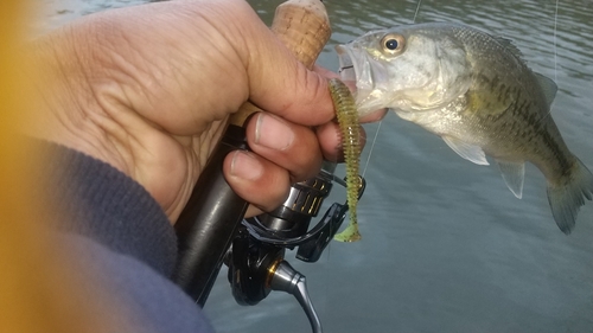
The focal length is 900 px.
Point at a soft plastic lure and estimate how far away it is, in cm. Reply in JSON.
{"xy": [349, 152], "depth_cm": 38.9}
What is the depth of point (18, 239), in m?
0.30
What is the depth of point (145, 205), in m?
0.36
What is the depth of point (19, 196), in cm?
31.9
